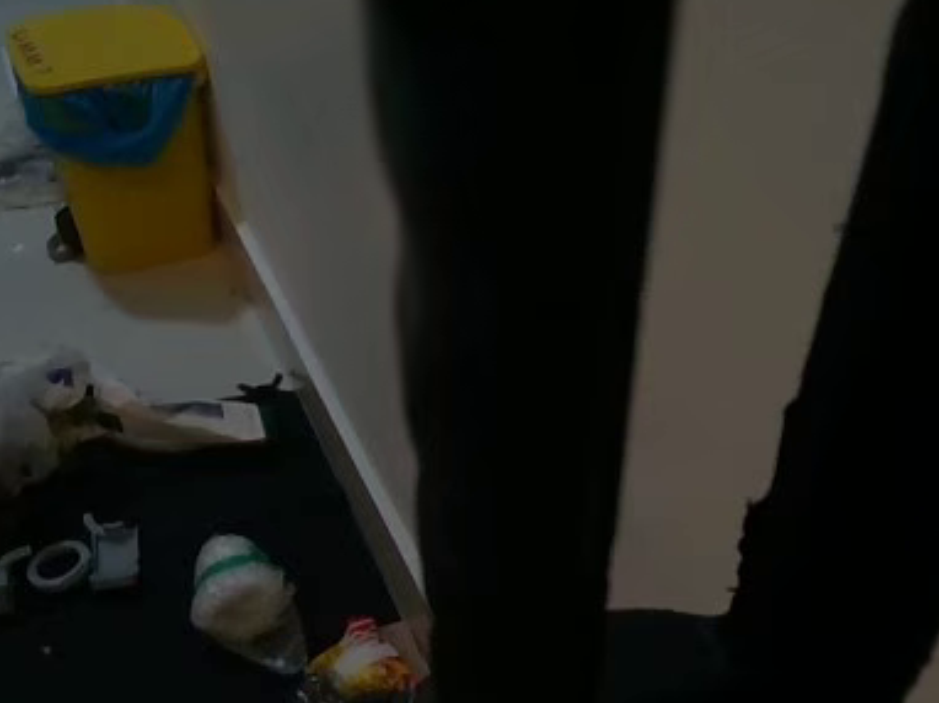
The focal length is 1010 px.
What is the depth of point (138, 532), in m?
0.581
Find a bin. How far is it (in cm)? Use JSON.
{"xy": [111, 111], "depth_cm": 71.0}
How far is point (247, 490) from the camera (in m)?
0.613
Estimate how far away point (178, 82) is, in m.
0.721
